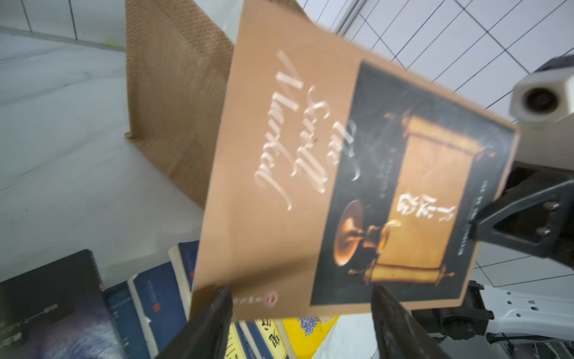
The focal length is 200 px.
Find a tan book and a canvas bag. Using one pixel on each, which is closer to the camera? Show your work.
Tan book: pixel (361, 163), depth ≈ 11.3 cm
Canvas bag: pixel (178, 46), depth ≈ 18.4 cm
Compare the depths: 11.3 < 18.4
Closer to the camera: tan book
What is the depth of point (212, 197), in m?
0.090
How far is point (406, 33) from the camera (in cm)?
62.4
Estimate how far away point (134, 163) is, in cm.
30.4
